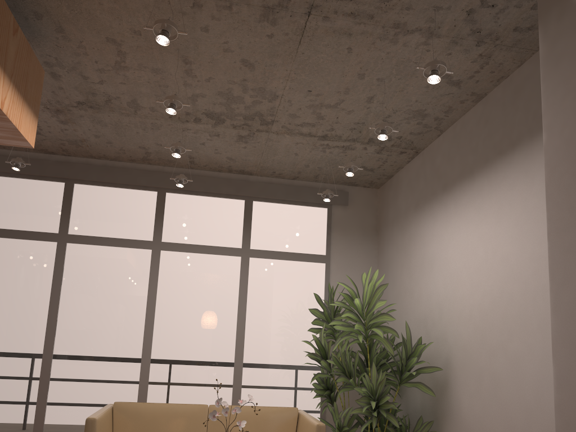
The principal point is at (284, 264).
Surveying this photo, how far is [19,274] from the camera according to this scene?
5.38 metres

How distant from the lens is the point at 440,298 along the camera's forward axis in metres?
4.42

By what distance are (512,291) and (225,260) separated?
329 centimetres

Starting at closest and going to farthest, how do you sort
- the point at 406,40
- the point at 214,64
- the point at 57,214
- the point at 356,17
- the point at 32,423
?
the point at 356,17 → the point at 406,40 → the point at 214,64 → the point at 32,423 → the point at 57,214

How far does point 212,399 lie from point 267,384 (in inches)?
25.0

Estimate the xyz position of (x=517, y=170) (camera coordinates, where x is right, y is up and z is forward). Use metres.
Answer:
(1.62, 0.65, 3.45)

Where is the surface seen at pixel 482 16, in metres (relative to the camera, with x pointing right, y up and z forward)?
(1.20, 1.50, 3.01)

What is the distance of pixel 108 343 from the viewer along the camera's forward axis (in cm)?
542

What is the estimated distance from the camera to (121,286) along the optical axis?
18.2 ft

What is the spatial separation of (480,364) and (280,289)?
8.68 ft

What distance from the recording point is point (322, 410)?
18.7 feet

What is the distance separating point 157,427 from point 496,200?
326 centimetres

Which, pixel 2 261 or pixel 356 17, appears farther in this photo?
pixel 2 261

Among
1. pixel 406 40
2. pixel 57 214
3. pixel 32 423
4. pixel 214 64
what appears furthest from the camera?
pixel 57 214

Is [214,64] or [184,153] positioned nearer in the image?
[214,64]

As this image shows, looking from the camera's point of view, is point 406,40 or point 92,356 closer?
point 406,40

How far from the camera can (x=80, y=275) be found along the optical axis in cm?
549

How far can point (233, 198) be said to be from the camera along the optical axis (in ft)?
19.4

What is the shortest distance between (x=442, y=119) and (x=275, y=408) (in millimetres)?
2947

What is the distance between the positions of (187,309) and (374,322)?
2.34 meters

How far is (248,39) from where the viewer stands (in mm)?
3348

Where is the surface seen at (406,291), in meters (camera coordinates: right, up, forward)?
(1.27, -0.28, 5.15)

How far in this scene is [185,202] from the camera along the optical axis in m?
5.81
